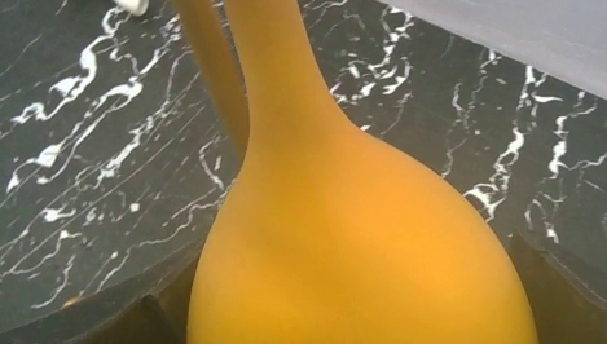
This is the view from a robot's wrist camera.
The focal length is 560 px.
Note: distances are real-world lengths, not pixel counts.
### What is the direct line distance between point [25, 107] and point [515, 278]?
44.4 cm

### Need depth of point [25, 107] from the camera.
46.0 cm

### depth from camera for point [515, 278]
9.9 cm

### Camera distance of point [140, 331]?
9.8 cm

